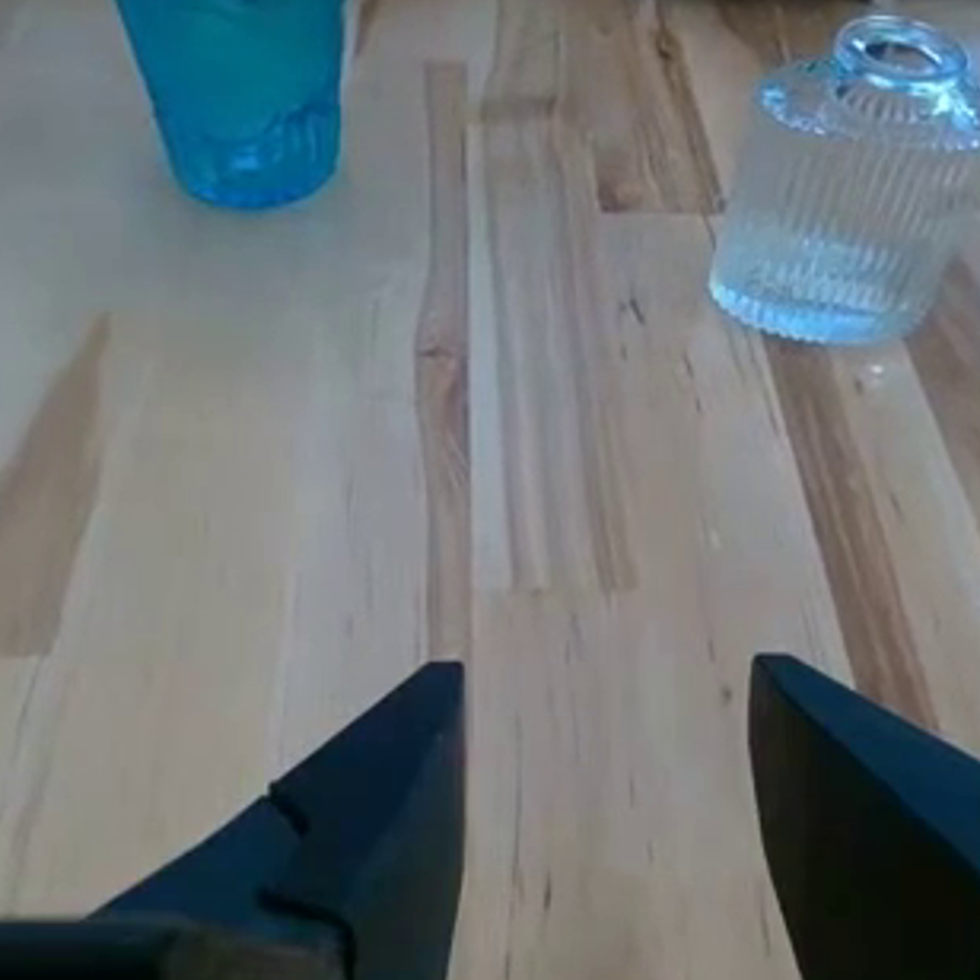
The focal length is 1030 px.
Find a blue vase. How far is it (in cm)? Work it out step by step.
Position in the image: (233, 14)
Opposite edges: (144, 81), (338, 81)
Size in the image = 338 - 144 = 194 px
Physical size ~ 5.7 cm
Depth = focal length * physical size / size in the image = 1030 * 5.7 / 194 = 30.3 cm
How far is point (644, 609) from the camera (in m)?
0.247
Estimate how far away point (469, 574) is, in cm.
25.0
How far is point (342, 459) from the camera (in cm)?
27.0
